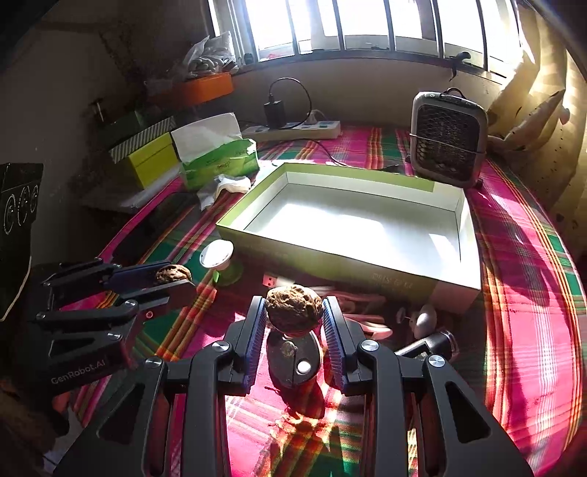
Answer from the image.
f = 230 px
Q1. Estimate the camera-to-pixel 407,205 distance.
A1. ~24.6 cm.

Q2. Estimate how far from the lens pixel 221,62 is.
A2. ~47.6 cm.

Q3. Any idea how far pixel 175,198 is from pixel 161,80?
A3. ~45.6 cm.

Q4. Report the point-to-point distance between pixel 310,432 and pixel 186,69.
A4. ~75.4 cm.

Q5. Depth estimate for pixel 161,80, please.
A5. ~45.2 cm.

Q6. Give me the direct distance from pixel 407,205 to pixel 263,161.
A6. ~27.5 cm.

